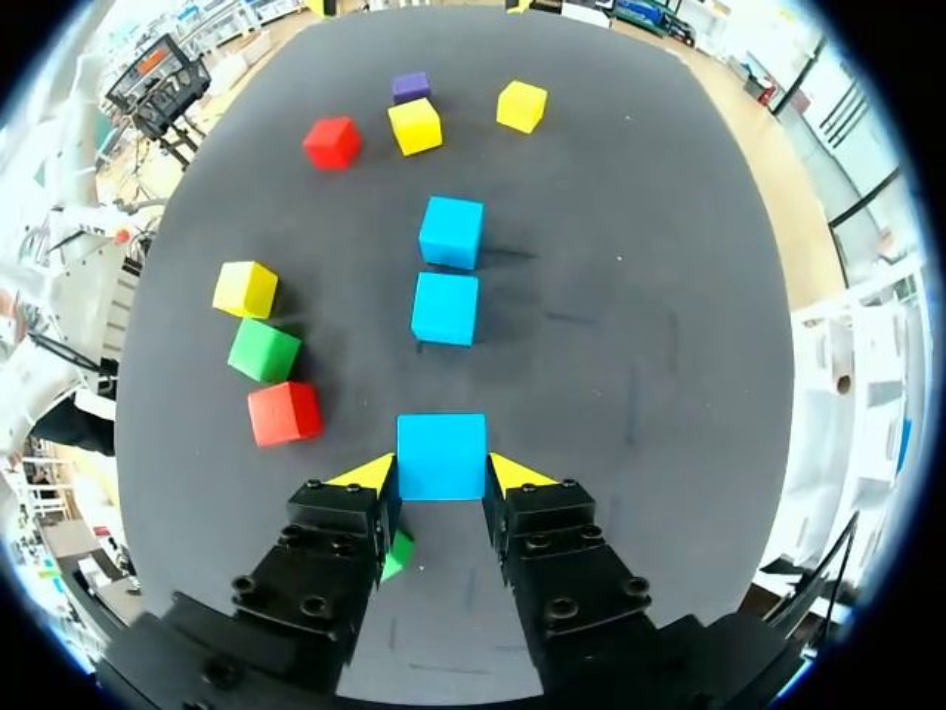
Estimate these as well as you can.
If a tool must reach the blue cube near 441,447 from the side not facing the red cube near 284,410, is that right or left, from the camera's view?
Right.
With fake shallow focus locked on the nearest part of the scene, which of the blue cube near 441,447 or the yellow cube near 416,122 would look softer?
The yellow cube.
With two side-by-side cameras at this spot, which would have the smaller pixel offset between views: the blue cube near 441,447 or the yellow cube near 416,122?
The yellow cube.
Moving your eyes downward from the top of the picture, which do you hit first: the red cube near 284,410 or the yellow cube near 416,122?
The yellow cube.
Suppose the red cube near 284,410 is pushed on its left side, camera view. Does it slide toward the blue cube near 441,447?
Yes.
